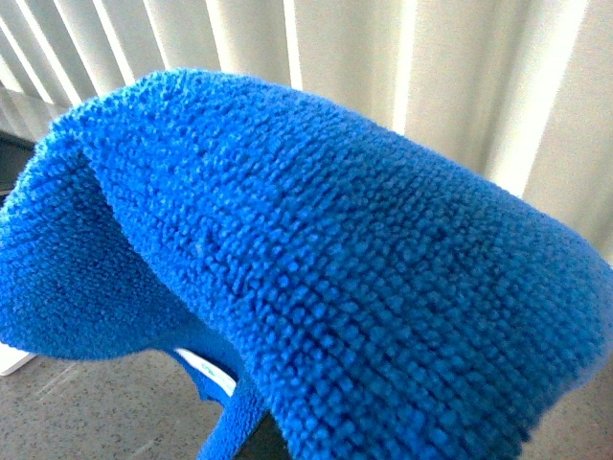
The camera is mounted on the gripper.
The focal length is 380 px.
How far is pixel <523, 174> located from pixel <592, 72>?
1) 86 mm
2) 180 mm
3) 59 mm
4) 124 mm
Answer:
4) 124 mm
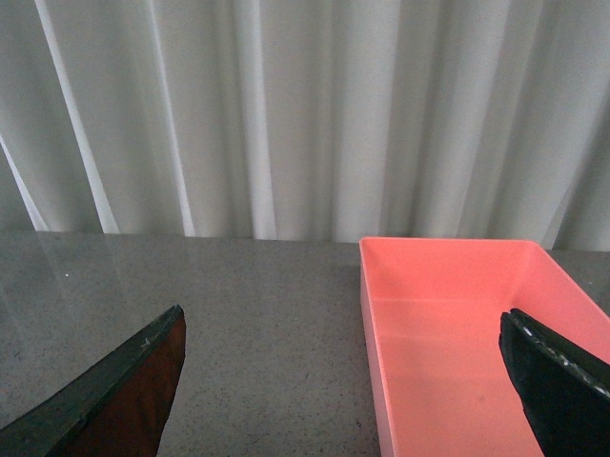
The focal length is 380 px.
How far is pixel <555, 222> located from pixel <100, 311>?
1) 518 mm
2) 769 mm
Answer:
2) 769 mm
